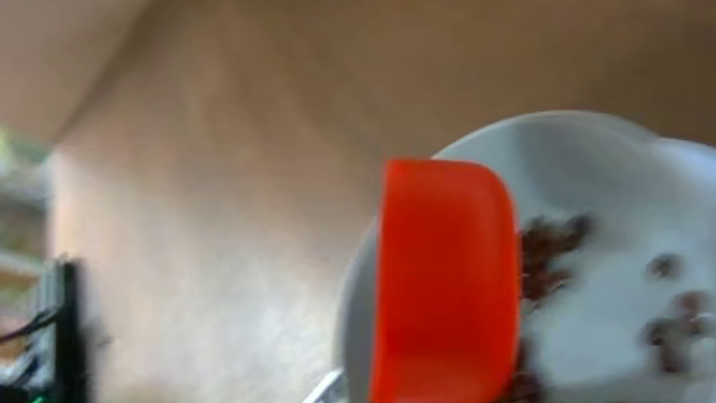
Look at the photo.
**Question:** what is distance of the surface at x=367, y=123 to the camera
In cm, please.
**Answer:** That's 38 cm.

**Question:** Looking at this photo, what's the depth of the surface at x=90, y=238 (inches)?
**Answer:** Around 25 in.

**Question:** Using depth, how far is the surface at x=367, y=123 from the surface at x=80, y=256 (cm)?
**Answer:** Somewhere around 42 cm.

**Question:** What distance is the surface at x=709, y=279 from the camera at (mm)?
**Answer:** Somewhere near 156 mm.

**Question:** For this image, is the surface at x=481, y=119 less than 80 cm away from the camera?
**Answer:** Yes.

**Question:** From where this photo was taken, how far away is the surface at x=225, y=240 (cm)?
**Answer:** About 45 cm from the camera.

